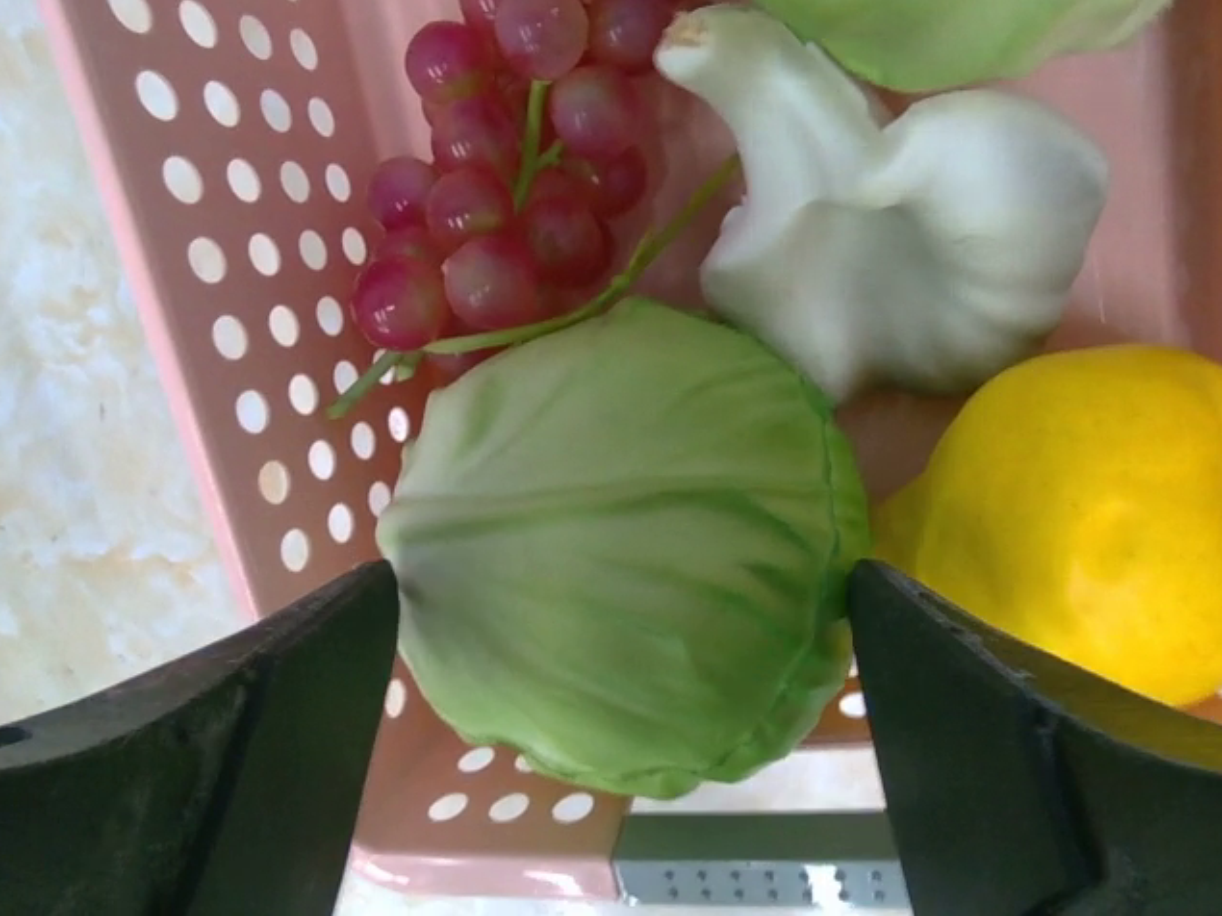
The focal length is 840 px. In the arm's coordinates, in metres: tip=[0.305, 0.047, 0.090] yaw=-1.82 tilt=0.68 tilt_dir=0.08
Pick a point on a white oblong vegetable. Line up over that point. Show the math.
White oblong vegetable: at (897, 256)
Where the gripper would land: (623, 574)
Gap right in the image ≈ 0.045 m
Gap up in the image ≈ 0.056 m
Image right, in the arm's axes = (cos(yaw), sin(yaw)) = (cos(-1.82), sin(-1.82)) = (-0.247, -0.969)
Image up, in the arm's axes = (-sin(yaw), cos(yaw)) = (0.969, -0.247)
Move = gap right · image right + gap up · image up = 0.045 · (-0.247, -0.969) + 0.056 · (0.969, -0.247) = (0.043, -0.057) m
Goal = tip + move = (0.305, 0.047) + (0.043, -0.057) = (0.348, -0.010) m
Distance to move = √(0.043² + (-0.057)²) = 0.071 m
Lined up already (within 0.02 m)? 0.071 ≥ 0.02, so no
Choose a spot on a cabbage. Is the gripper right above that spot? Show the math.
Cabbage: at (624, 532)
Where the gripper would land: (623, 574)
Gap right in the image ≈ 0.003 m
Gap up in the image ≈ 0.011 m
Image right, in the arm's axes = (cos(yaw), sin(yaw)) = (cos(-1.82), sin(-1.82)) = (-0.247, -0.969)
Image up, in the arm's axes = (-sin(yaw), cos(yaw)) = (0.969, -0.247)
Move = gap right · image right + gap up · image up = 0.003 · (-0.247, -0.969) + 0.011 · (0.969, -0.247) = (0.010, -0.006) m
Goal = tip + move = (0.305, 0.047) + (0.010, -0.006) = (0.315, 0.041) m
Distance to move = √(0.010² + (-0.006)²) = 0.012 m
Lined up (within 0.02 m)? 0.012 < 0.02, so yes
